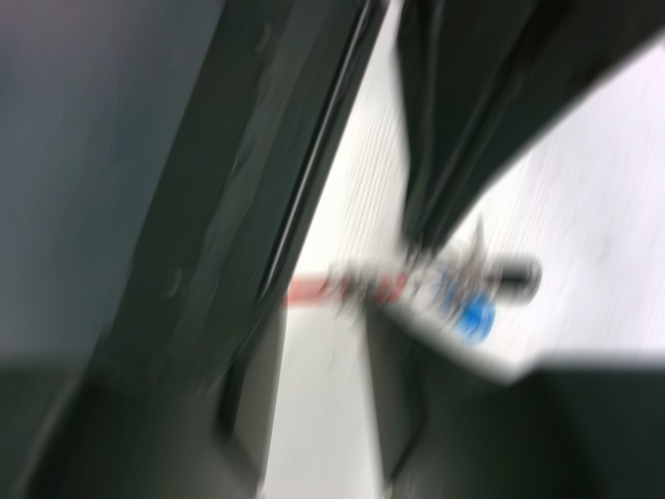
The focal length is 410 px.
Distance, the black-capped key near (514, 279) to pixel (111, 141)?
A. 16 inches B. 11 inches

A

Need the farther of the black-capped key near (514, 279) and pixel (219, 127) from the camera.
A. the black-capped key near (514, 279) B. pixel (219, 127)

B

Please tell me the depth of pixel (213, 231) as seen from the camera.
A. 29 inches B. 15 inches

B

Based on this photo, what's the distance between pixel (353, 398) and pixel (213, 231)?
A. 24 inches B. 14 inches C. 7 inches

C

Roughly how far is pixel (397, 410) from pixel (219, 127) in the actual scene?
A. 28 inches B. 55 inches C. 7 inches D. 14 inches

D

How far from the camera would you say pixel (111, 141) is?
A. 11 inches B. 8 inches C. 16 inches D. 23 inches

C

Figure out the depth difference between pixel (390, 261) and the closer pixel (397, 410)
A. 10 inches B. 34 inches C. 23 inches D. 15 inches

A

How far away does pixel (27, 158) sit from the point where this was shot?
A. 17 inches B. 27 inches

A

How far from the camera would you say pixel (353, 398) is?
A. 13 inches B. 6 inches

A

